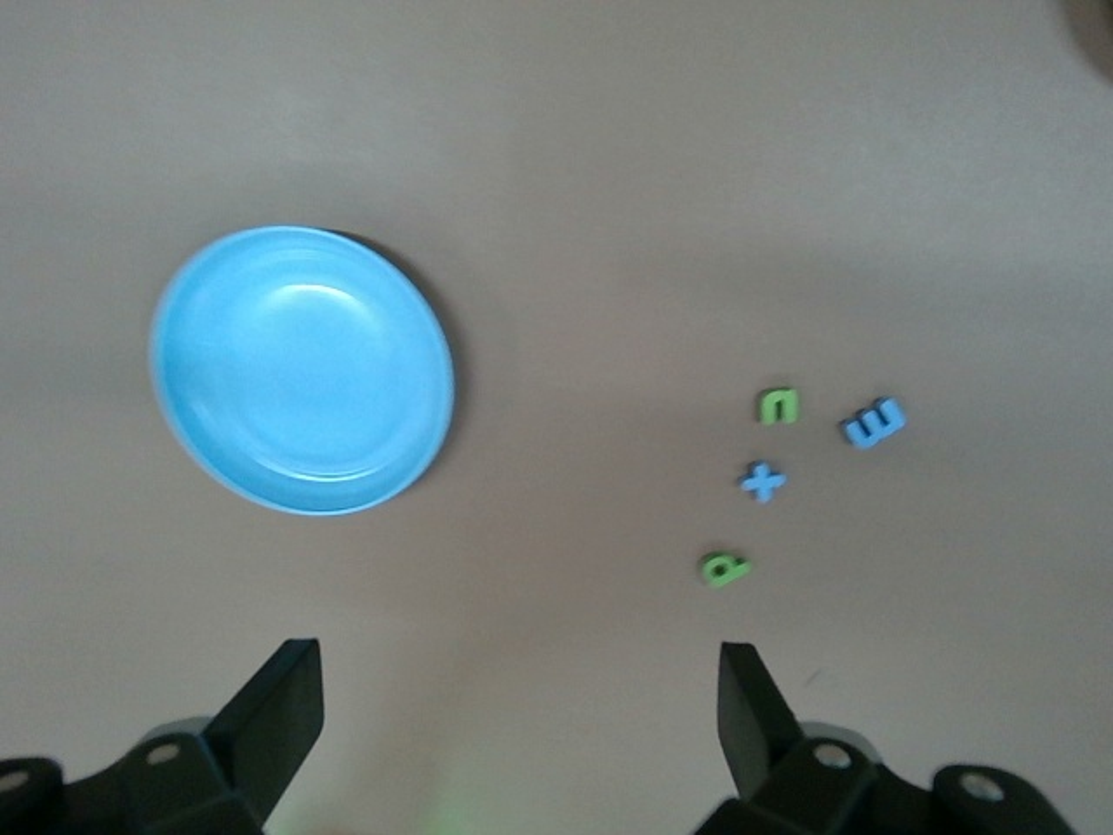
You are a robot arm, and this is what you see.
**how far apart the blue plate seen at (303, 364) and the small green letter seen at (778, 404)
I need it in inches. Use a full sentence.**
Measured in 3D, the distance from the blue plate seen at (303, 364) to the small green letter seen at (778, 404) is 13.1 in.

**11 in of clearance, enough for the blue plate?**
yes

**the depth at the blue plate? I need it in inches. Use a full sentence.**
The picture puts the blue plate at a depth of 18.3 in.

